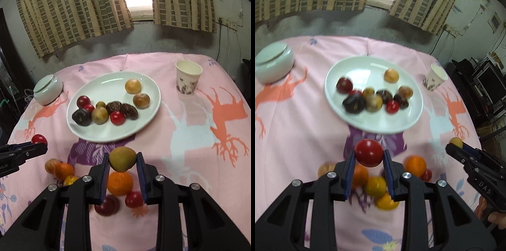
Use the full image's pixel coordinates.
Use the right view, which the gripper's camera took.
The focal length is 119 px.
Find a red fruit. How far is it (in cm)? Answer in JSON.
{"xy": [368, 155], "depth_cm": 10.9}
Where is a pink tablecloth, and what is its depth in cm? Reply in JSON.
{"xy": [291, 135], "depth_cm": 20.3}
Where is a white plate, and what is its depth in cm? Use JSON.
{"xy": [374, 123], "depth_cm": 25.6}
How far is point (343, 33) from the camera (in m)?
0.723
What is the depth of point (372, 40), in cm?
42.8
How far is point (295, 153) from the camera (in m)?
0.192
